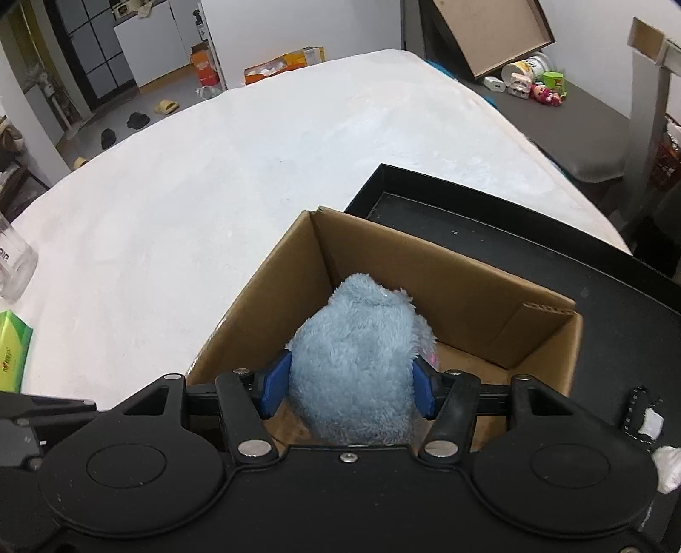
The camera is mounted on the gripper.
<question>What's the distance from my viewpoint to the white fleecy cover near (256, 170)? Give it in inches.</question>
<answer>Around 14.2in.</answer>
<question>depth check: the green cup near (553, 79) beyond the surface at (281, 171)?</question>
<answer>yes</answer>
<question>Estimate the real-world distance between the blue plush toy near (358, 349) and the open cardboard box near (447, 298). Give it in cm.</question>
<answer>Estimated: 7.4cm.</answer>
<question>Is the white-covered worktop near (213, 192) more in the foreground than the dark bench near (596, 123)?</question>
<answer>yes</answer>
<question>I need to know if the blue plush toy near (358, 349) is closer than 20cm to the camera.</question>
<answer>yes</answer>
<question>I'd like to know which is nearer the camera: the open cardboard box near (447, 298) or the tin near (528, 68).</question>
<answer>That would be the open cardboard box.</answer>
